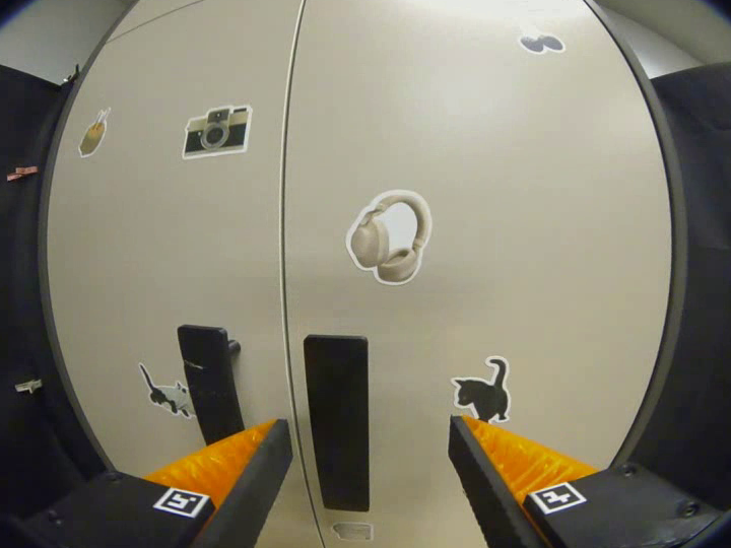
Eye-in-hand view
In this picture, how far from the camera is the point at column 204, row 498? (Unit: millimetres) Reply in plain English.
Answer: The point at column 204, row 498 appears at a camera distance of 64 millimetres.
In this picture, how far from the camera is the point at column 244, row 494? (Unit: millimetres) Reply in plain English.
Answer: The point at column 244, row 494 appears at a camera distance of 79 millimetres.
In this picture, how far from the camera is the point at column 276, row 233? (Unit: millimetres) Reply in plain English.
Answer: The point at column 276, row 233 appears at a camera distance of 185 millimetres.
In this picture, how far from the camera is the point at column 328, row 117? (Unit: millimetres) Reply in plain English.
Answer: The point at column 328, row 117 appears at a camera distance of 173 millimetres.
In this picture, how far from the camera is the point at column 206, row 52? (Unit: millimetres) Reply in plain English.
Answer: The point at column 206, row 52 appears at a camera distance of 182 millimetres.
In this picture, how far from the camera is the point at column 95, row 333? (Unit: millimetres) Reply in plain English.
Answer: The point at column 95, row 333 appears at a camera distance of 226 millimetres.
